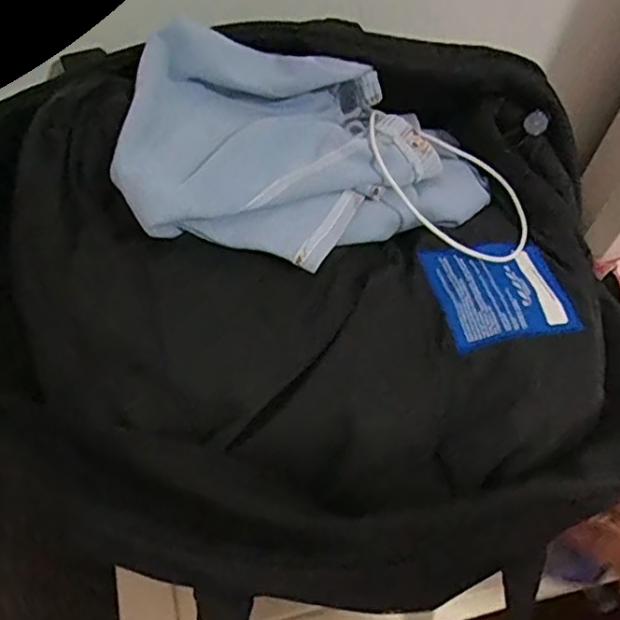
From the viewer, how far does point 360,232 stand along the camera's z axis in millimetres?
354

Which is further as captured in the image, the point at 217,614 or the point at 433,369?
the point at 217,614

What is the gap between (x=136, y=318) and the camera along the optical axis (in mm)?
325

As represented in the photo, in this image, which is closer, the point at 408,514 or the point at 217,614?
the point at 408,514

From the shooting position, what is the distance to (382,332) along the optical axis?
0.337 meters

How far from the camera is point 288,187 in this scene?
341 millimetres

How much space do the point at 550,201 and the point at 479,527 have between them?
22.6cm

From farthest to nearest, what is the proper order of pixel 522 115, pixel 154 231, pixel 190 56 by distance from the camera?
pixel 522 115
pixel 190 56
pixel 154 231

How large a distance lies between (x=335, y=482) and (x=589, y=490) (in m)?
0.146

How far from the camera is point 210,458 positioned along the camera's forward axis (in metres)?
0.322

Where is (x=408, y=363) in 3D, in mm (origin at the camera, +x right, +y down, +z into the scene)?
(55, 30, 336)

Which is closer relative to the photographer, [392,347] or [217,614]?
[392,347]

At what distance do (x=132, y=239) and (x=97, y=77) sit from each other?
10.2 cm

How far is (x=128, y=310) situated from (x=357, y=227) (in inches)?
5.40

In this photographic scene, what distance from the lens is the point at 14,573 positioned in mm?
542

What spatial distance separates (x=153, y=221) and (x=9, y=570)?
398 millimetres

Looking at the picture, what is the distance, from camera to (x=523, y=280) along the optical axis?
37.6cm

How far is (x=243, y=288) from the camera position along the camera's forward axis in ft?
1.079

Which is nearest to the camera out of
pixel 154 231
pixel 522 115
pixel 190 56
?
pixel 154 231

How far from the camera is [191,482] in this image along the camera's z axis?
0.321 metres

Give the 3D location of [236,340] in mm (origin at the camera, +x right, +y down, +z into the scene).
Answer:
(-40, 16, 327)

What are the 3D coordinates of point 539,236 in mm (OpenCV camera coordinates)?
(155, -50, 409)

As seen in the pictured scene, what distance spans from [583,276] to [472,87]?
145mm
